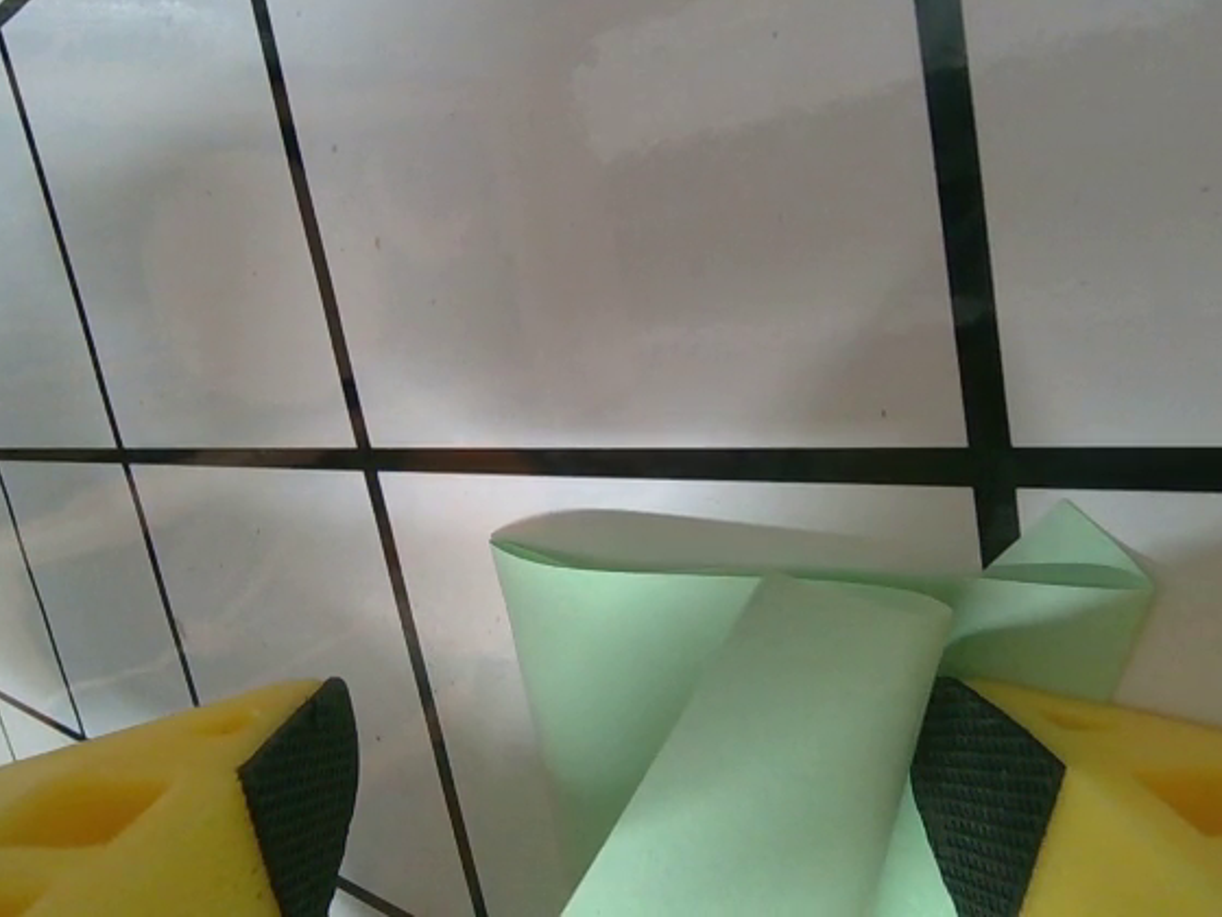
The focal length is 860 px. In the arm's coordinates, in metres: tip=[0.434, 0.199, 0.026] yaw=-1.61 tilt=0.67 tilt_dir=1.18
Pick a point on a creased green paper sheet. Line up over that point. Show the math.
Creased green paper sheet: at (727, 677)
Spot straight below the gripper: (671, 700)
Gap right in the image ≈ 0.005 m
Gap up in the image ≈ 0.003 m
Image right, in the arm's axes = (cos(yaw), sin(yaw)) = (cos(-1.61), sin(-1.61)) = (-0.039, -0.999)
Image up, in the arm's axes = (-sin(yaw), cos(yaw)) = (0.999, -0.039)
Move = gap right × image right + gap up × image up = 0.005 × (-0.039, -0.999) + 0.003 × (0.999, -0.039) = (0.003, -0.005) m
Goal = tip + move = (0.434, 0.199) + (0.003, -0.005) = (0.437, 0.194) m
Length of the move = √(0.003² + (-0.005)²) = 0.006 m
Already lined up (within 0.02 m)? 0.006 < 0.02, so yes
